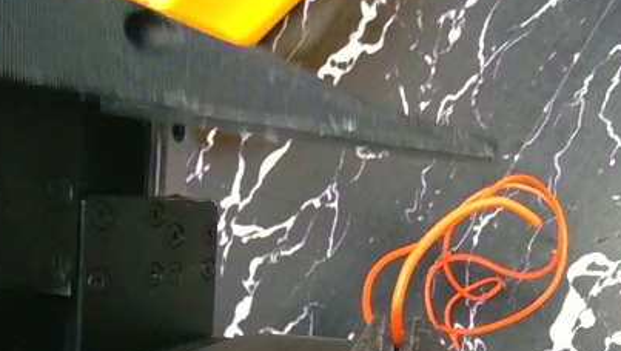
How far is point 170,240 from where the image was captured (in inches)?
7.02

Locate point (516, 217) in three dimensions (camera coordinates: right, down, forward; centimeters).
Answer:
(10.3, 2.1, 32.3)

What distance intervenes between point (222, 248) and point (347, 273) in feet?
0.277

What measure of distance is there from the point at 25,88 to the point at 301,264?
0.824 ft

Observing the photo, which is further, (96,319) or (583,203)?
(583,203)

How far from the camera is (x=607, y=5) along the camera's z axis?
0.329 m

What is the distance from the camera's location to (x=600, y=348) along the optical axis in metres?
0.286

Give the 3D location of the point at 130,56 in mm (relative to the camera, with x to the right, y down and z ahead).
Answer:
(-31, -21, 129)

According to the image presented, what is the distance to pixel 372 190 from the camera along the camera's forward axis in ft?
1.207

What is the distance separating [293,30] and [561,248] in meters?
0.212

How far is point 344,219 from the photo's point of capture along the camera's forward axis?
37.1 cm

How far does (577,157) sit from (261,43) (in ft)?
0.688

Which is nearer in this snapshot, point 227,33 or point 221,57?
point 221,57

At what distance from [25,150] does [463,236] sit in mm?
237

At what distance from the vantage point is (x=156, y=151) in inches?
7.13

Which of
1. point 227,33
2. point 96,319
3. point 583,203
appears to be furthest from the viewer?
point 227,33

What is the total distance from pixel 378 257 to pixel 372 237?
1.2cm

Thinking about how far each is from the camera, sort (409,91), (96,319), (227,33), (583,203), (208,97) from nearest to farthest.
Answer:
(208,97), (96,319), (583,203), (409,91), (227,33)

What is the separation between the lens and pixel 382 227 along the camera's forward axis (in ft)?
1.176

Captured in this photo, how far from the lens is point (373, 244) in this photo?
35.9 cm

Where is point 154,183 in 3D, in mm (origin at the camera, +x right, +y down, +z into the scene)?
(-38, 3, 180)

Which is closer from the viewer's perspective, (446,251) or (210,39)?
(210,39)

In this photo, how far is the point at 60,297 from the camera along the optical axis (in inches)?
6.01
